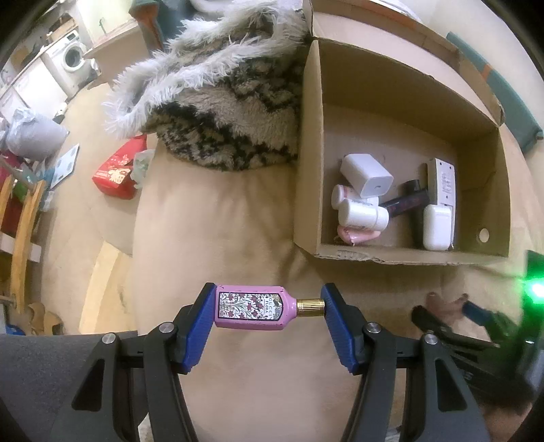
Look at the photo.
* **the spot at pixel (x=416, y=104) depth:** 17.2cm.
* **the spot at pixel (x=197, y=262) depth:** 20.6cm.
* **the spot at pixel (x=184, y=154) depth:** 23.1cm.
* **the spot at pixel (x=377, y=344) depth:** 6.2cm.
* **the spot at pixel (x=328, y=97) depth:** 20.8cm.
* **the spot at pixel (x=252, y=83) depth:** 17.7cm.
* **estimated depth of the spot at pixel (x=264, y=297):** 10.5cm.
